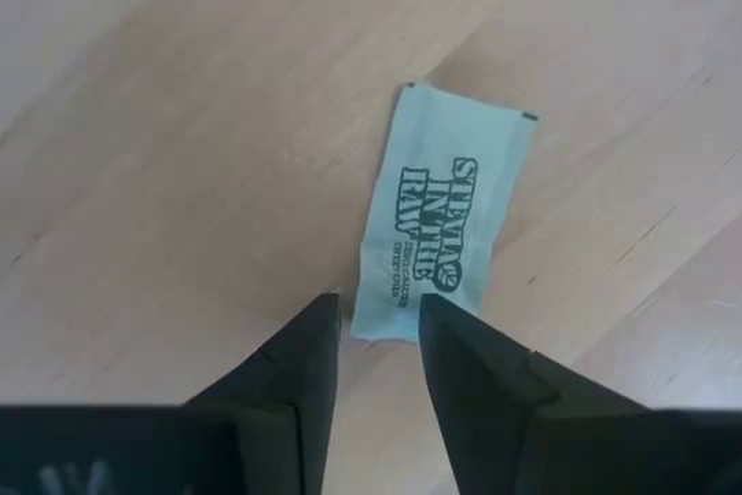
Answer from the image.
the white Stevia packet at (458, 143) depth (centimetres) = 10.1
